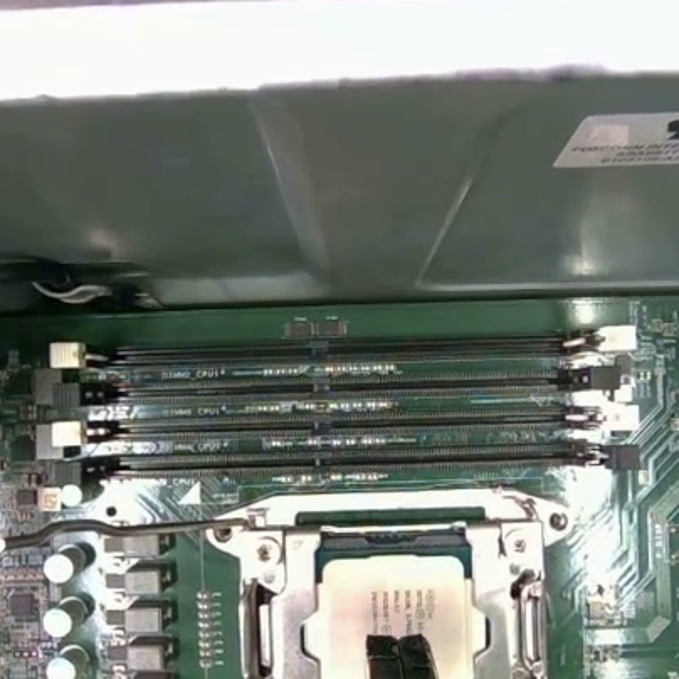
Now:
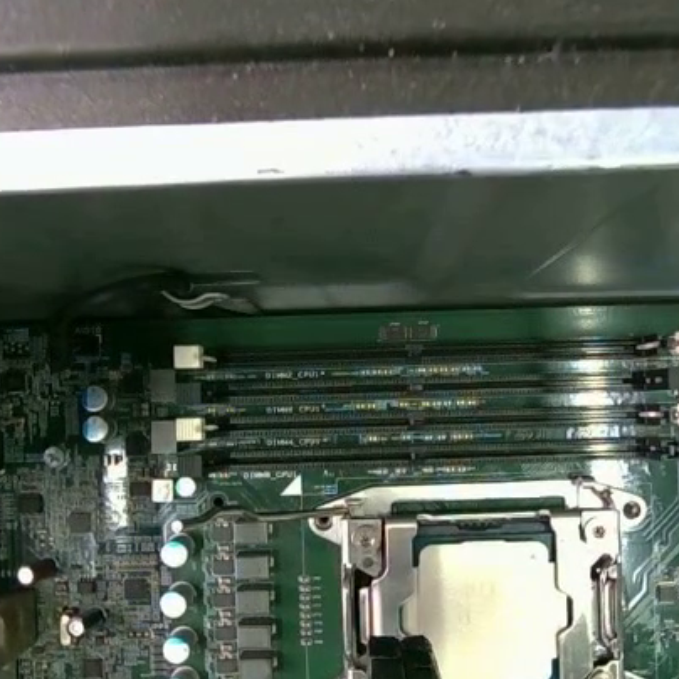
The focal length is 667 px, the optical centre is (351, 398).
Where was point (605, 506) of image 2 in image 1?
[528, 517]
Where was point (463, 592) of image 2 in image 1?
[371, 610]
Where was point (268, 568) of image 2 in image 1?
[161, 584]
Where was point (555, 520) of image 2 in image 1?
[471, 532]
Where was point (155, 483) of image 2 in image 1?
[43, 491]
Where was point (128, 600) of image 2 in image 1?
[14, 617]
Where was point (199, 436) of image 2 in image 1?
[79, 441]
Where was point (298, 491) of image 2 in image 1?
[196, 500]
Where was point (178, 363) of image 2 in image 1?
[56, 362]
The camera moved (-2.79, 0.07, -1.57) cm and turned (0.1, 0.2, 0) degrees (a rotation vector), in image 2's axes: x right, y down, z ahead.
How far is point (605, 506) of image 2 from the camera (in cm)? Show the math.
Same point in image 1: (528, 517)
Lens distortion: small
With the camera's turn undone = (528, 517) rotated by (-0.1, -0.2, 0) degrees = (526, 518)
Disparity in x = 526 - 605 = -79 px
Pixels from centre = 526 - 351 = 175 px
Depth = (focal length · move right - pixels from centre · move ahead) / disparity = (667 · (-2.79) - 175 · (-1.57)) / (-79) = (-1860.93 - (-274.75)) / (-79) = -1586.18 / (-79) = 20.1 cm
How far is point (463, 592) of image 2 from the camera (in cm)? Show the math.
Same point in image 1: (371, 610)
Lens distortion: small
With the camera's turn undone = (371, 610) rotated by (-0.1, -0.2, 0) degrees = (369, 611)
Disparity in x = 369 - 463 = -94 px
Pixels from centre = 369 - 351 = 18 px
Depth = (focal length · move right - pixels from centre · move ahead) / disparity = (667 · (-2.79) - 18 · (-1.57)) / (-94) = (-1860.93 - (-28.26)) / (-94) = -1832.67 / (-94) = 19.5 cm
